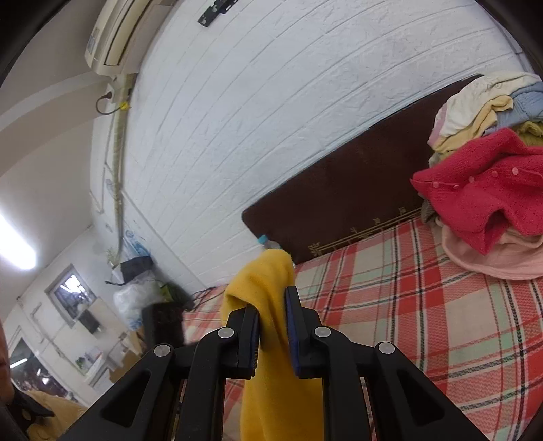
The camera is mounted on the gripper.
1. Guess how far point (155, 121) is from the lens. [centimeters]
~62.3 centimeters
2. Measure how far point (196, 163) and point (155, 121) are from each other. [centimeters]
~26.2 centimeters
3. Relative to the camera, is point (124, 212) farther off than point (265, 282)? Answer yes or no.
yes
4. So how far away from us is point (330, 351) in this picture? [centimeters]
~6.6 centimeters
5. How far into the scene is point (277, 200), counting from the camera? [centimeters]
~60.0 centimeters
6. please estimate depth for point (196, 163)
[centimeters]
~67.0 centimeters
